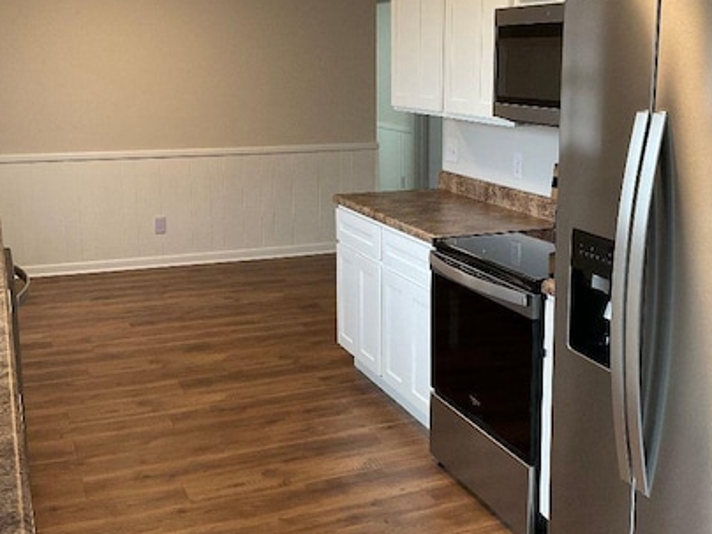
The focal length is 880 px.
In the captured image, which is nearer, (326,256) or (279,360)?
(279,360)

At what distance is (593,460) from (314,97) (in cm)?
537

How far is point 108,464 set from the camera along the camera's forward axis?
3586 millimetres

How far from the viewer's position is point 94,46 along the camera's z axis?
6.52 meters

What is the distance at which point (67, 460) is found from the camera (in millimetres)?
3613

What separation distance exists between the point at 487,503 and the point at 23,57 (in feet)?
16.1

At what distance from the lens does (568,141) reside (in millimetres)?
2199

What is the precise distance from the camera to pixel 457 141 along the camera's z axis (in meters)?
4.61

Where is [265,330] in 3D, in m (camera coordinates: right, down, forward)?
(-0.54, 0.38, 5.31)

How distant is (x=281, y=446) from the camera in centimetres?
372

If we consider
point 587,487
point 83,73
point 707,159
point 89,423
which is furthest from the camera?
point 83,73

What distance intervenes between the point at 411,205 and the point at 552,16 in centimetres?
140

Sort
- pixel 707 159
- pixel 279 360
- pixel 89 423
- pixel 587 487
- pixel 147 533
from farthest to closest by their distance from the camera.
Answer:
1. pixel 279 360
2. pixel 89 423
3. pixel 147 533
4. pixel 587 487
5. pixel 707 159

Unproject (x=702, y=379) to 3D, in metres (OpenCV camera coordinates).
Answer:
(0.71, 0.23, 1.80)

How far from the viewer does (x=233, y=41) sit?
684cm

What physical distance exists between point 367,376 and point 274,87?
3.32 metres

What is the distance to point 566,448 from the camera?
2.33 metres

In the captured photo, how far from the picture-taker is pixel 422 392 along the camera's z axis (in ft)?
12.3

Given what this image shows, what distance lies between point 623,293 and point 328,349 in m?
3.18

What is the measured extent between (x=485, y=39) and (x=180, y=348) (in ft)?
8.08

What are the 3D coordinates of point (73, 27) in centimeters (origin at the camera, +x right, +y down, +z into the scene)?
(-205, -174, 645)

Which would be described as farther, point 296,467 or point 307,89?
point 307,89

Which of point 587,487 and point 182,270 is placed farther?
point 182,270
